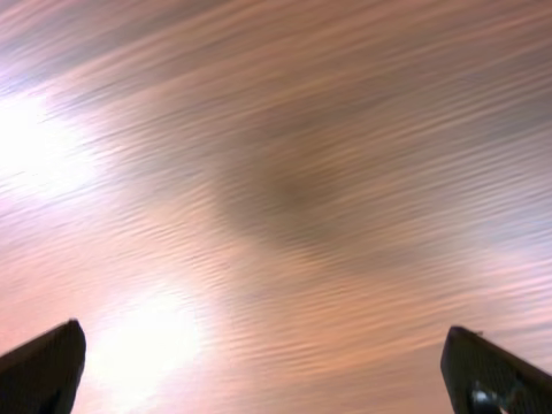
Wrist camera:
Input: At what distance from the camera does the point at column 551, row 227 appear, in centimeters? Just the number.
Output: 13.0
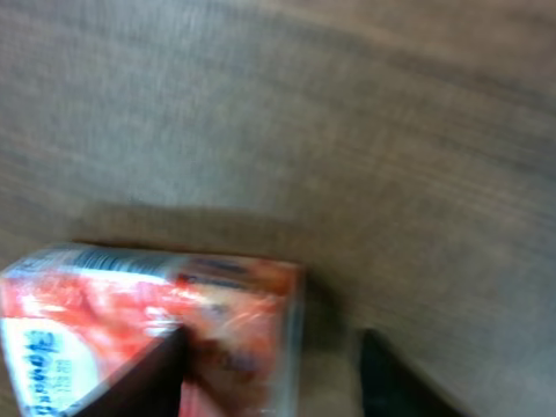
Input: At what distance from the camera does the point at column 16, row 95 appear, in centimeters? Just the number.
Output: 10.0
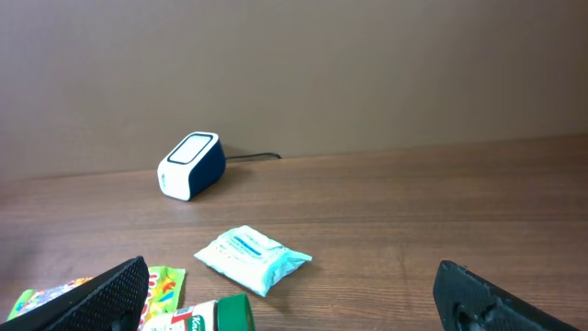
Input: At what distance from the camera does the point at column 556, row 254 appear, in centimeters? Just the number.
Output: 31.3
